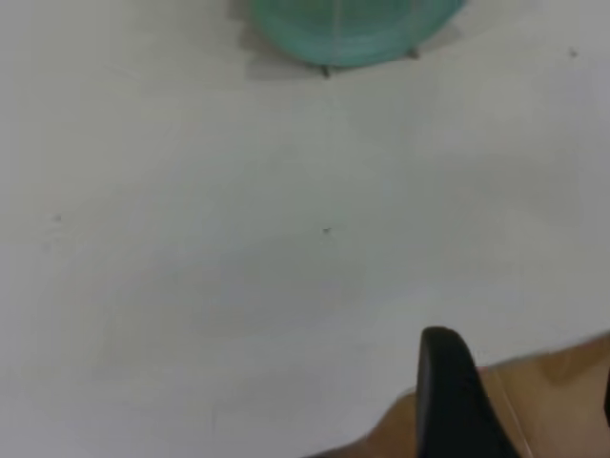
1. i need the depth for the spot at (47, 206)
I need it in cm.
It's about 48.9 centimetres away.
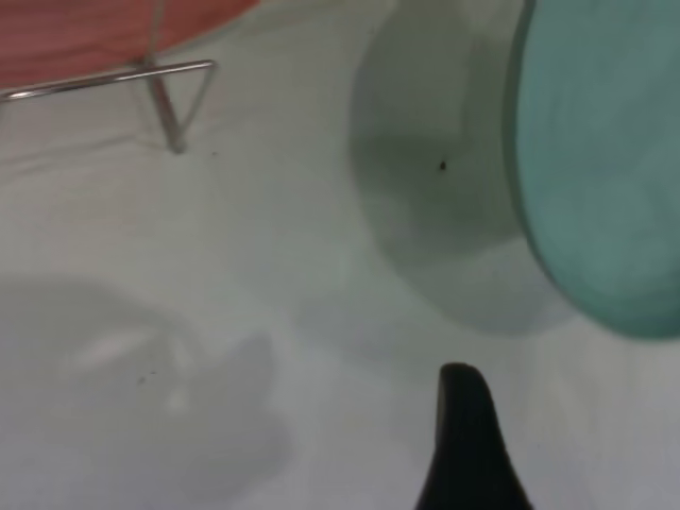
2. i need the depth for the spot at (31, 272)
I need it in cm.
It's about 25.6 centimetres away.
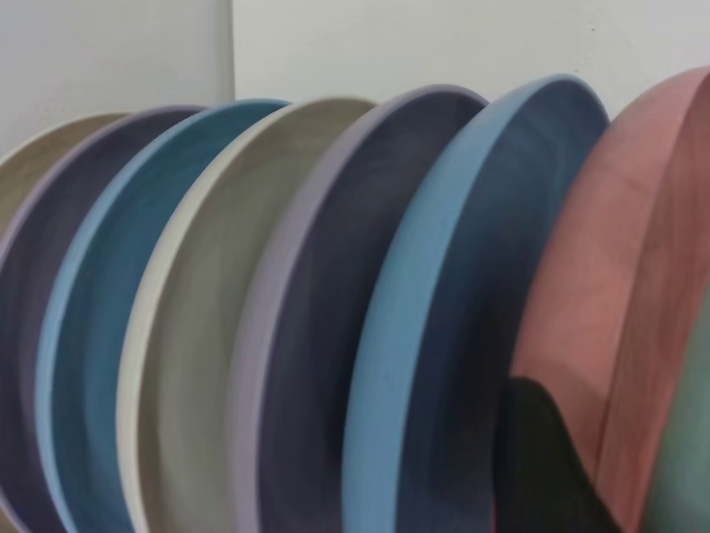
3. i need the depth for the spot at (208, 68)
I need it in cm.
It's about 41.1 centimetres away.
